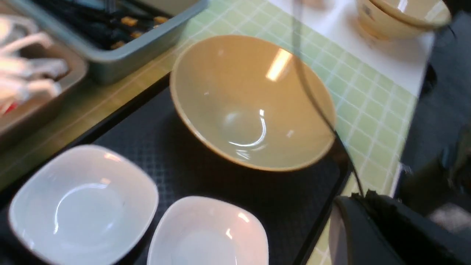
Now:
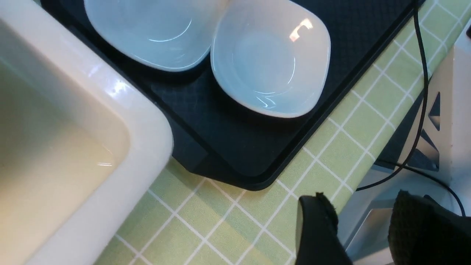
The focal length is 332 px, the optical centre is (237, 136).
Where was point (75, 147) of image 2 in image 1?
out of view
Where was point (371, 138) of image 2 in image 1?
out of view
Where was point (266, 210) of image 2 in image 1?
out of view
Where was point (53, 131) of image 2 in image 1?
out of view
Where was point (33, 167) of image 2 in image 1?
out of view
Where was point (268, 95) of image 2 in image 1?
out of view
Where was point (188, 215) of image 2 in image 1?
out of view
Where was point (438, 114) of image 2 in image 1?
out of view
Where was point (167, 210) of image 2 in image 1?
out of view
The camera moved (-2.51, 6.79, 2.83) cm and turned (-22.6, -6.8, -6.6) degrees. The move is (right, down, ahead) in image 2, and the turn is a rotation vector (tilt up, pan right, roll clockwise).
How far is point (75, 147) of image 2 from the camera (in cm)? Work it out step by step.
Match in image 1: out of view, so can't triangulate
Estimated depth ~ 31.0 cm
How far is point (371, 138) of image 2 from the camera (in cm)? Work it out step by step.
Match in image 1: out of view, so can't triangulate
Estimated depth ~ 38.2 cm
